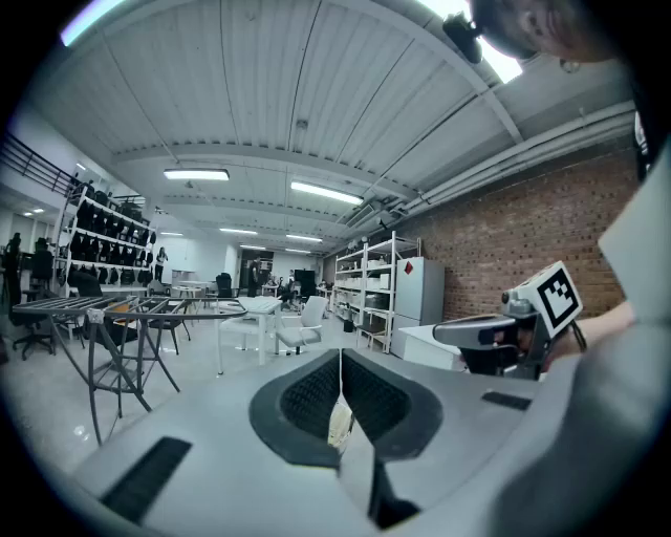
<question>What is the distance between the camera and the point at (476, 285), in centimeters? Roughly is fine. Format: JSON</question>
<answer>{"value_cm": 173}</answer>
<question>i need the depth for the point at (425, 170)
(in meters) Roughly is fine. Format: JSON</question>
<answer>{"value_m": 2.09}</answer>
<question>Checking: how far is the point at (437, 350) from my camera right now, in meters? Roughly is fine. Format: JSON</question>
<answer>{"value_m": 0.90}</answer>
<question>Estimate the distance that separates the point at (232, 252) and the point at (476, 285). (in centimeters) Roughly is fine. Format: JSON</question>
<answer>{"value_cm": 633}</answer>
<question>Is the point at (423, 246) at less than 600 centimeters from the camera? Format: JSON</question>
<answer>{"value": true}</answer>
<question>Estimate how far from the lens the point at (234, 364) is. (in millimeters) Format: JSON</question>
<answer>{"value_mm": 1571}</answer>
